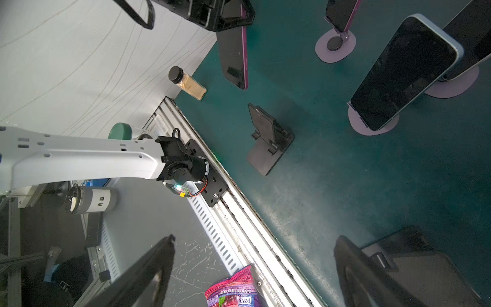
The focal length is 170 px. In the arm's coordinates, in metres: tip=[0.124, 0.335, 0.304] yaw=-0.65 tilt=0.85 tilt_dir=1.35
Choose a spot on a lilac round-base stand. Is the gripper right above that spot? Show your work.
Lilac round-base stand: pixel (331, 56)
Where the gripper would land: (314, 217)
Gap right in the image ≈ 0.071 m
Gap up in the image ≈ 0.335 m
Image right, in the arm's axes = (cos(yaw), sin(yaw)) = (cos(-0.65), sin(-0.65)) = (0.796, -0.605)
Image up, in the arm's axes = (-sin(yaw), cos(yaw)) = (0.605, 0.796)
Move = gap right · image right + gap up · image up = 0.071 · (0.796, -0.605) + 0.335 · (0.605, 0.796) = (0.259, 0.224) m
Goal = tip + move = (0.124, 0.335) + (0.259, 0.224) = (0.383, 0.559) m
Length of the move = √(0.259² + 0.224²) = 0.342 m
Lined up (within 0.02 m)? 0.342 ≥ 0.02, so no
